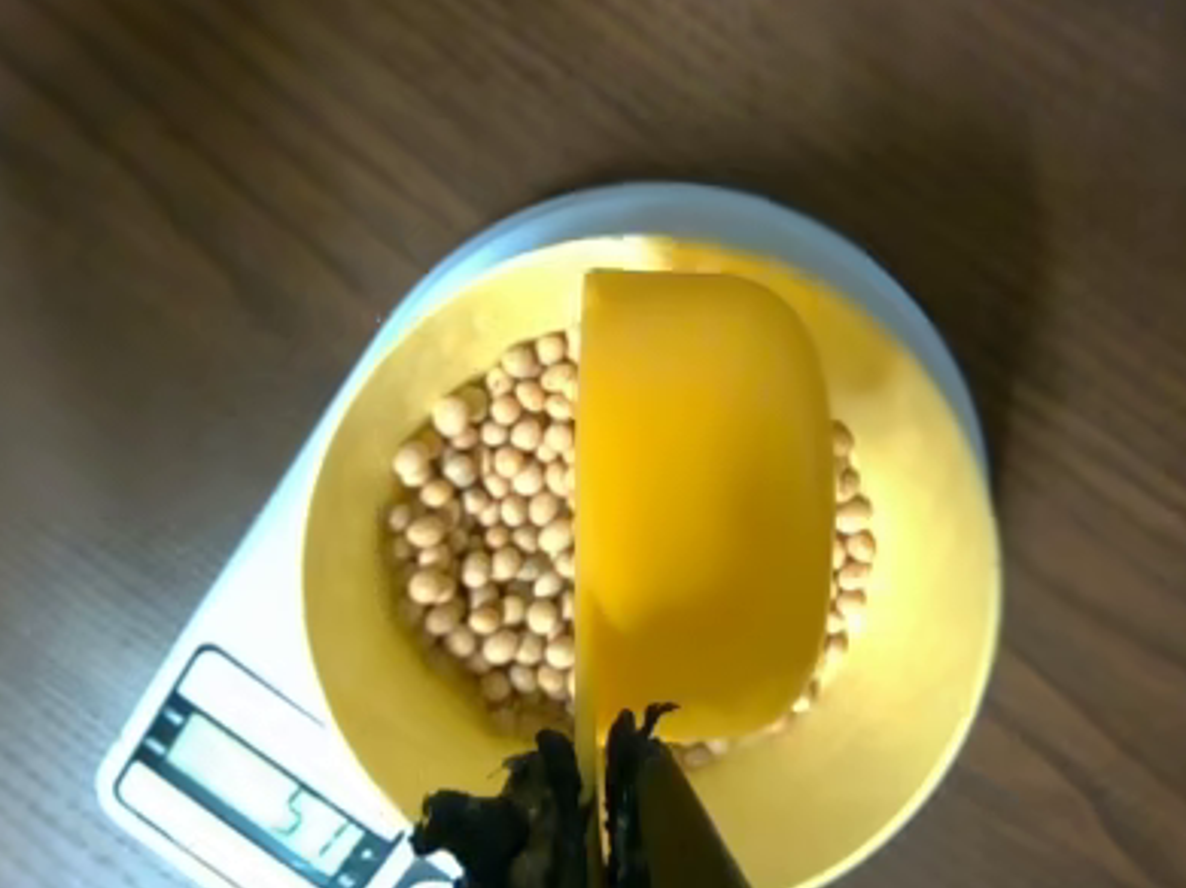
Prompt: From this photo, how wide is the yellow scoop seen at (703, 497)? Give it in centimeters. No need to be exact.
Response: 3 centimeters

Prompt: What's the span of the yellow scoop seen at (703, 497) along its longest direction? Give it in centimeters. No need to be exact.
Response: 6 centimeters

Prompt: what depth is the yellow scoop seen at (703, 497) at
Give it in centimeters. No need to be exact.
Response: 11 centimeters

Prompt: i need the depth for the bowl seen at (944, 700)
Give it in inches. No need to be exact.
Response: 7 inches

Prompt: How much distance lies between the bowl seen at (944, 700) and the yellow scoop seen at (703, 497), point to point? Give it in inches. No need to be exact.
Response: 3 inches

